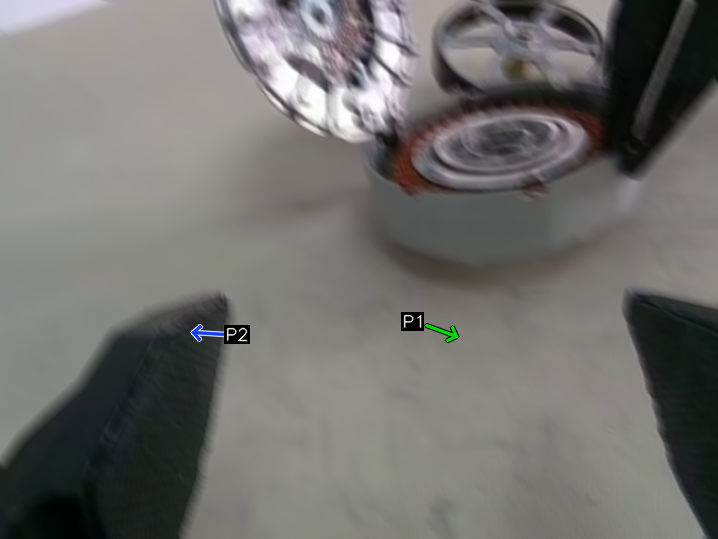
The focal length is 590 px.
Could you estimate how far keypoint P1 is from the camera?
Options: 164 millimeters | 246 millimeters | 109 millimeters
164 millimeters
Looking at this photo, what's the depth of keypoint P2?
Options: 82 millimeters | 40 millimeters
82 millimeters
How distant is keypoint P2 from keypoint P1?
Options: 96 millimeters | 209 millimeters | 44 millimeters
96 millimeters
